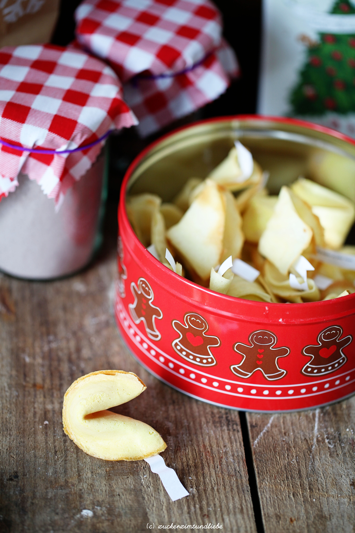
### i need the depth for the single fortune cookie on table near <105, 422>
From the viewpoint of this photo, the single fortune cookie on table near <105, 422> is 46.3 centimeters away.

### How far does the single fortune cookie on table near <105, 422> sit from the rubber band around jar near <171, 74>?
distance from the rubber band around jar near <171, 74> to the single fortune cookie on table near <105, 422> is roughly 25.9 centimeters

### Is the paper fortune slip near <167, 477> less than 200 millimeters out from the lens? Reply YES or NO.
NO

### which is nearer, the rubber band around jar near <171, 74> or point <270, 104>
Of the rubber band around jar near <171, 74> and point <270, 104>, the one in front from the camera's view is the rubber band around jar near <171, 74>.

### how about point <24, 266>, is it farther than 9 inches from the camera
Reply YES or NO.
YES

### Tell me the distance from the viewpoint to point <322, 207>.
Point <322, 207> appears at a camera distance of 55.9 centimeters.

